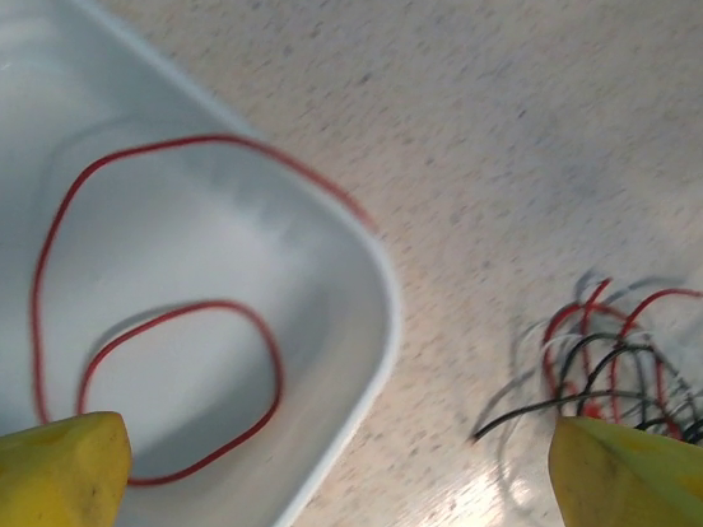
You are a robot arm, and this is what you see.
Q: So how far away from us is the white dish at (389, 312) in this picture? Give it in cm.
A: 19.8 centimeters
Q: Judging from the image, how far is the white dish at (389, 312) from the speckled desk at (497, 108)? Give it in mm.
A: 175 millimeters
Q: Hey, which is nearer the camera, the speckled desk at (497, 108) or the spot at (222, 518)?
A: the spot at (222, 518)
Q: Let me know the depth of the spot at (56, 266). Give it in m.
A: 0.223 meters
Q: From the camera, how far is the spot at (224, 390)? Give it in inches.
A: 9.2 inches
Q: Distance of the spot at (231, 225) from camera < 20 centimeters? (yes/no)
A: no
